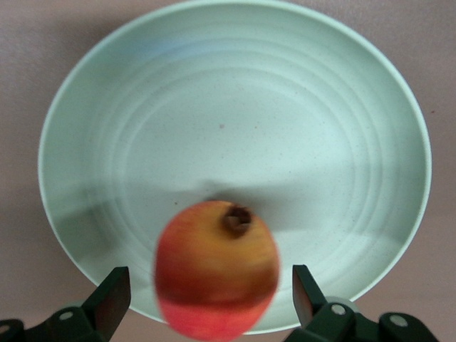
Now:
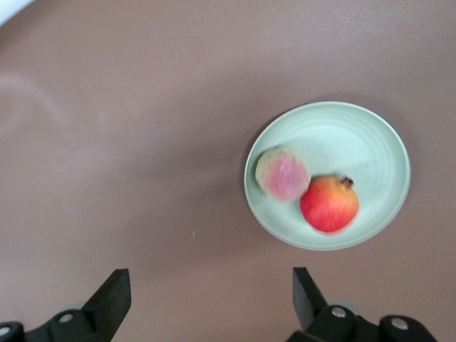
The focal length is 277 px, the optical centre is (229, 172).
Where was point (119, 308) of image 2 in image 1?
on the gripper
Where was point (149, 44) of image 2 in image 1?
out of view
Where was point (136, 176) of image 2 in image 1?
out of view
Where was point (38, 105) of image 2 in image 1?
out of view
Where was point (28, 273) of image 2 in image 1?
out of view
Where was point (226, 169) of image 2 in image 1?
[16, 127]
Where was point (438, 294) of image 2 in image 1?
out of view
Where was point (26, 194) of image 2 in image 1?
out of view
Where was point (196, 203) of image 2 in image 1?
out of view
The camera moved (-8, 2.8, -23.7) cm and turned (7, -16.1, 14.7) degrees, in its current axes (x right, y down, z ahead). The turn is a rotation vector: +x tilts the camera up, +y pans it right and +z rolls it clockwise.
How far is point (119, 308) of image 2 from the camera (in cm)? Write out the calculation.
In image 1: it moves with the camera, so can't triangulate
Depth ~ 13.4 cm
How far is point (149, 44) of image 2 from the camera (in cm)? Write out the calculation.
In image 1: out of view, so can't triangulate
Depth ~ 39.9 cm
